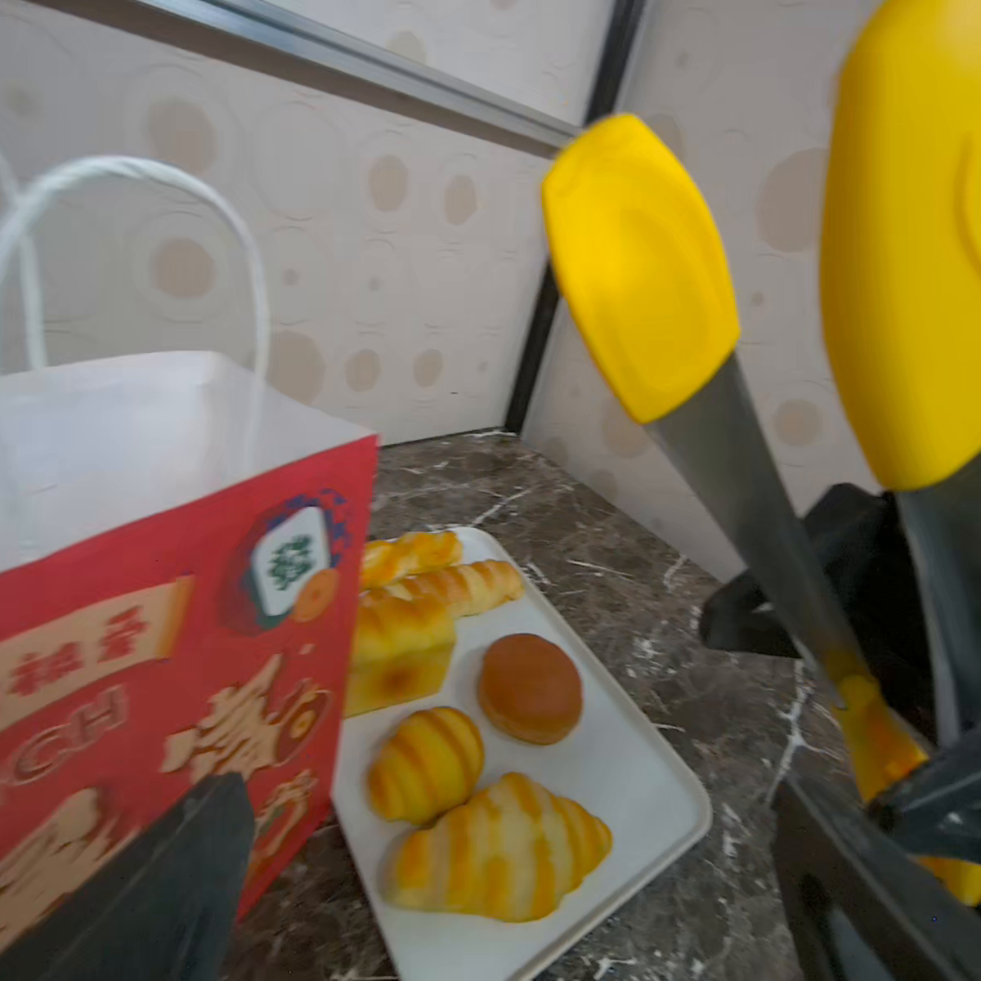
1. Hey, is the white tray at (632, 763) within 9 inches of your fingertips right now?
no
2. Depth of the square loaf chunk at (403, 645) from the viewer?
16.6 inches
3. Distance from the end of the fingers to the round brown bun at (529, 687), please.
14.6 inches
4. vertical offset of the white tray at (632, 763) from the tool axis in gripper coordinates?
down by 12.5 inches
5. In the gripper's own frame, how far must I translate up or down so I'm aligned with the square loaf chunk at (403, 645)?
down by 8.0 inches
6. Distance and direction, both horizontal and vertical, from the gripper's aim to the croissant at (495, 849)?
left by 0.3 inches and down by 9.9 inches
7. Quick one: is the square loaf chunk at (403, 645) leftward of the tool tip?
yes
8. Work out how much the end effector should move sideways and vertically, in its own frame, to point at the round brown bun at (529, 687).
right by 0.6 inches and down by 9.9 inches
